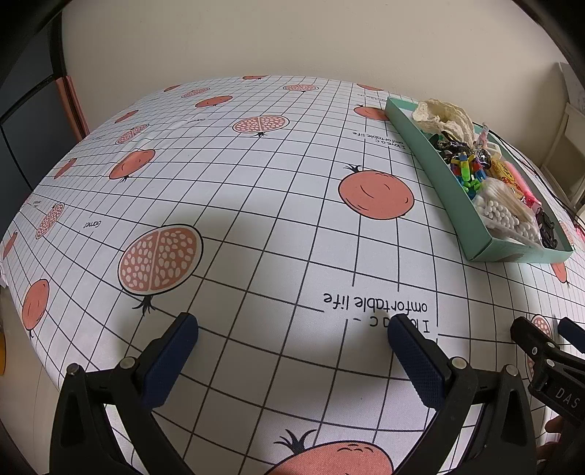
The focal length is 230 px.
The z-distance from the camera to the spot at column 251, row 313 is 11.8 centimeters.
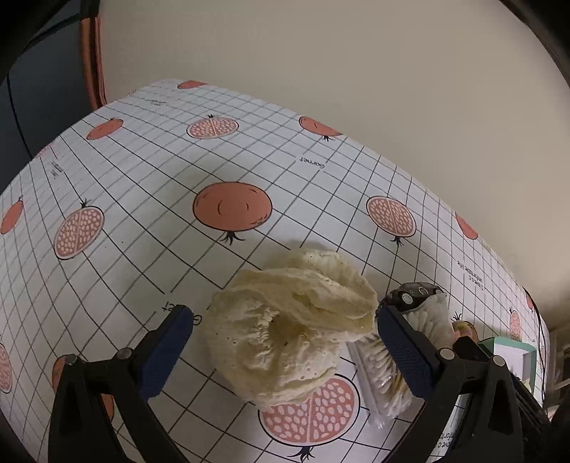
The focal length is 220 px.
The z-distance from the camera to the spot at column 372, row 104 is 27.9 centimeters.
